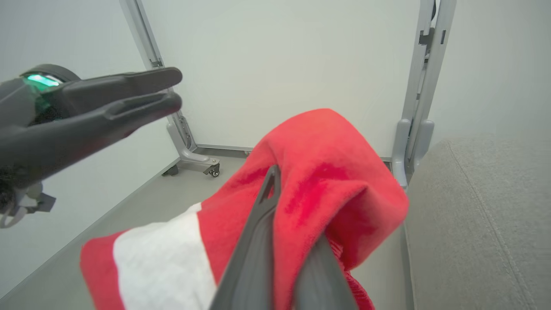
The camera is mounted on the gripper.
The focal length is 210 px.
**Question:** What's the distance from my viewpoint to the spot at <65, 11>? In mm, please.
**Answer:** 562 mm

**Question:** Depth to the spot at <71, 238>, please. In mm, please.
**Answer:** 648 mm

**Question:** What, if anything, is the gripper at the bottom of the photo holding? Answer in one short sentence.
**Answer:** It is holding a piece of red and white fabric.

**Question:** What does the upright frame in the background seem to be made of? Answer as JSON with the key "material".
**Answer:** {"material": "metal"}

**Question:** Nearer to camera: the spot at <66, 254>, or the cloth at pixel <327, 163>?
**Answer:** the cloth at pixel <327, 163>

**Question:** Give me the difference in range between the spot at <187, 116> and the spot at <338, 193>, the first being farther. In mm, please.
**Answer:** 956 mm

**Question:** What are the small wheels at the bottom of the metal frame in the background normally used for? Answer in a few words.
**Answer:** Rolling the frame around.

